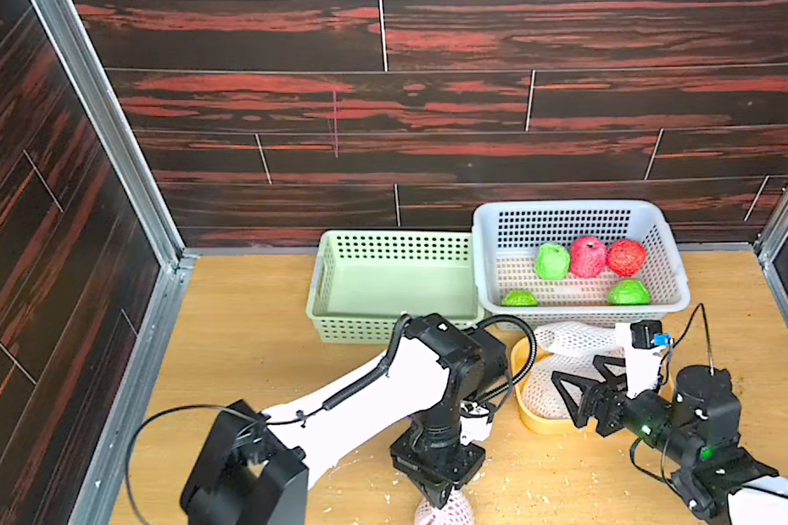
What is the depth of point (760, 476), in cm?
63.4
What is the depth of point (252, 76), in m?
0.959
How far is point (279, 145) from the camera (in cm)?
106.1
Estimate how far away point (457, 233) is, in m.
1.142
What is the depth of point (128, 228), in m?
1.129
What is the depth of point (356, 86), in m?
0.967
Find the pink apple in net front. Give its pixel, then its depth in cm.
(589, 256), 112.1 cm
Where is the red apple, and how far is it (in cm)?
(625, 259), 112.4 cm
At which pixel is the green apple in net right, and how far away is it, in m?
(553, 262), 1.129 m
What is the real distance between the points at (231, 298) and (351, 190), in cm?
30.8
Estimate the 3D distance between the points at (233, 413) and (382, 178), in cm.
70.0
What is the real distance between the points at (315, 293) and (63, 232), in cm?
38.0
